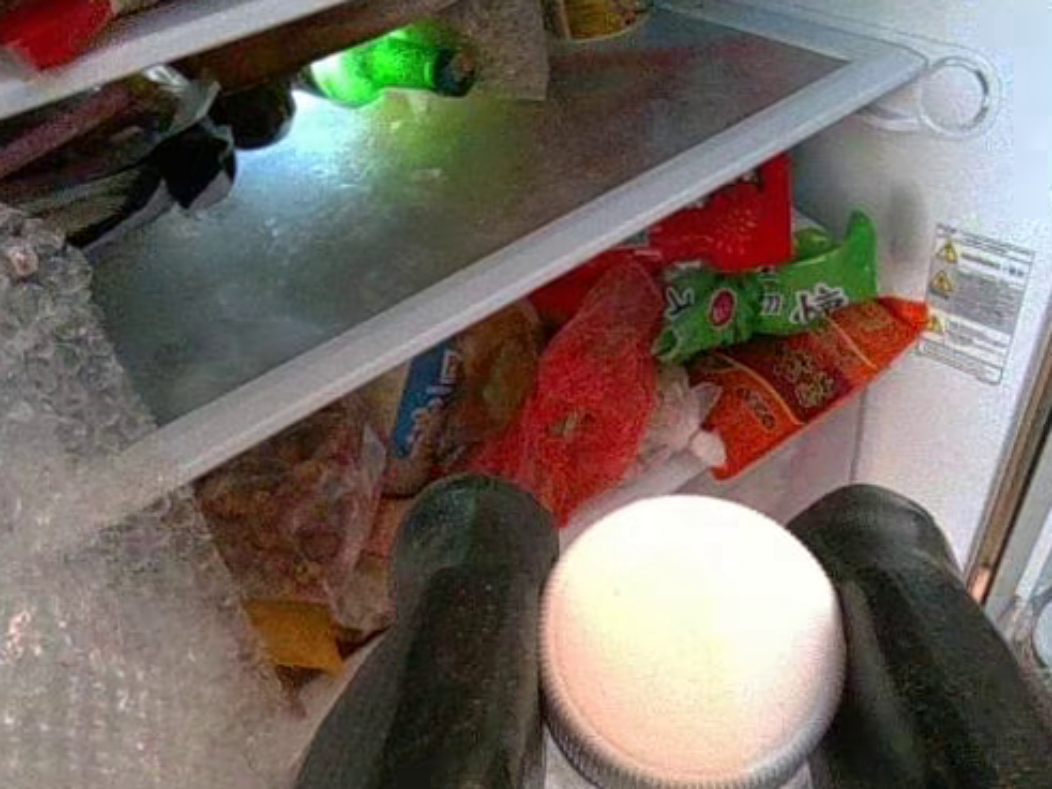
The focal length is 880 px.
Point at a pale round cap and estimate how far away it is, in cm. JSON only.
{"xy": [690, 627], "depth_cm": 7.7}
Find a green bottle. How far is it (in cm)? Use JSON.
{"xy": [352, 76], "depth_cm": 60.8}
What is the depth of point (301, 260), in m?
0.493
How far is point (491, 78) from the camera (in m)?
0.588
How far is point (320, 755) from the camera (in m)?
0.066
